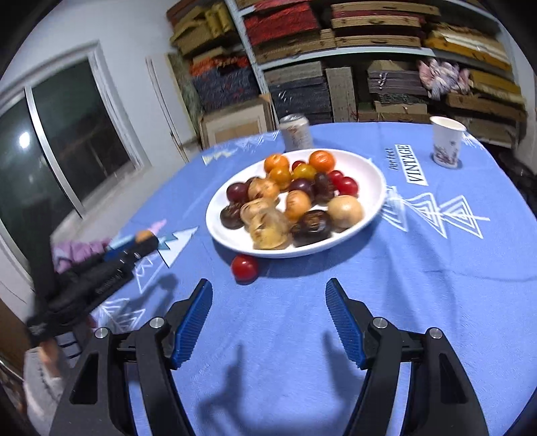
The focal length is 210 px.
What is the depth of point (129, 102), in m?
0.99
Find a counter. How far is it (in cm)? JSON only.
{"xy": [436, 302], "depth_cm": 13.5}
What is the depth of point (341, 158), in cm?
33.0
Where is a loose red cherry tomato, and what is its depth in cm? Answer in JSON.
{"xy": [245, 267], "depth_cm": 21.8}
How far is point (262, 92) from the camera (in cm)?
122.9
